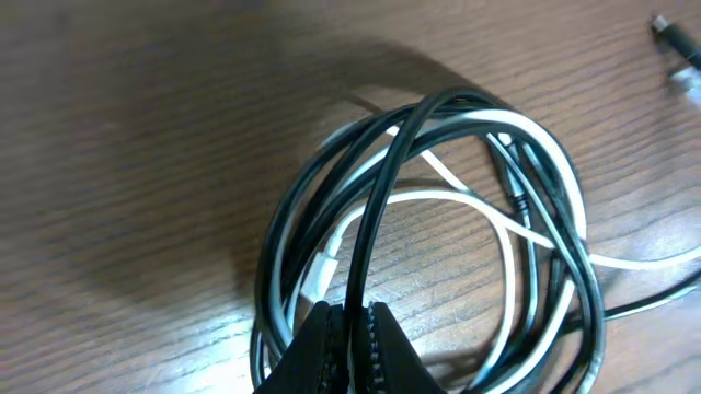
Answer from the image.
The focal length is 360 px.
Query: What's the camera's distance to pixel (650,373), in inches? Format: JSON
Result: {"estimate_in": 7.4}
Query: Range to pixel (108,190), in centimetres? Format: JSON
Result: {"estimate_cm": 12.0}
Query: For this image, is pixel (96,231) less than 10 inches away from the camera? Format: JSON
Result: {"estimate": true}
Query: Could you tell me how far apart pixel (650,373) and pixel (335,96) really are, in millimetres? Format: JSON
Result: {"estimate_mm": 217}
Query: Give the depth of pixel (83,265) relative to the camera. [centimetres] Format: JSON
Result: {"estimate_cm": 11.9}
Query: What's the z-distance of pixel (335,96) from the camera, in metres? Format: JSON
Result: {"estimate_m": 0.139}
